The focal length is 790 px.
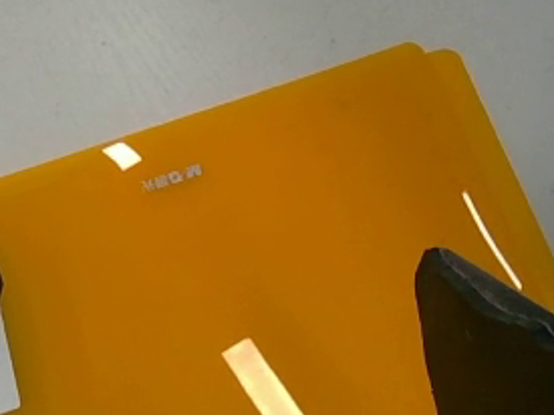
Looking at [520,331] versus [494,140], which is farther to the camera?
[494,140]

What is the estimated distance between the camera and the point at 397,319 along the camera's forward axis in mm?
295

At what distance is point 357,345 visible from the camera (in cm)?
29.2

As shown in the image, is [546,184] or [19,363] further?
[546,184]

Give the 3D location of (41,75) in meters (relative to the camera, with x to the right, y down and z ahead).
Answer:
(-0.104, -0.058, 0.342)

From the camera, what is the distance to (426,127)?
1.053 ft

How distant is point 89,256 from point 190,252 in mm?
40

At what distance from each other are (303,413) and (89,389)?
0.257 feet

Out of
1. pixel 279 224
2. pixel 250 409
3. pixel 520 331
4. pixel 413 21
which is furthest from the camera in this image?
pixel 413 21

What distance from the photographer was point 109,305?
29.9 cm

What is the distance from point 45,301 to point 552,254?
0.193 metres

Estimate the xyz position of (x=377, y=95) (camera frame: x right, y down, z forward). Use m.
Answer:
(0.041, -0.046, 0.327)

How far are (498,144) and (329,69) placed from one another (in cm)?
7.6

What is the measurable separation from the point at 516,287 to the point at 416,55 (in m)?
0.104

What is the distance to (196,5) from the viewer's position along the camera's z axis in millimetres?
349

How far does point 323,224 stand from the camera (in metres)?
0.309

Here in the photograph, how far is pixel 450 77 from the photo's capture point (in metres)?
0.328

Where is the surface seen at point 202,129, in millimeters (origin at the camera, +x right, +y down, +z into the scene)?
(-31, -32, 326)

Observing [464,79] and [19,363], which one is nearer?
[19,363]

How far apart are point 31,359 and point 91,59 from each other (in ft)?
0.436

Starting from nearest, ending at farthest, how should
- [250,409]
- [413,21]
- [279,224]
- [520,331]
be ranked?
1. [520,331]
2. [250,409]
3. [279,224]
4. [413,21]

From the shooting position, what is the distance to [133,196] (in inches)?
12.42

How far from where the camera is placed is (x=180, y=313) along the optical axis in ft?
0.978
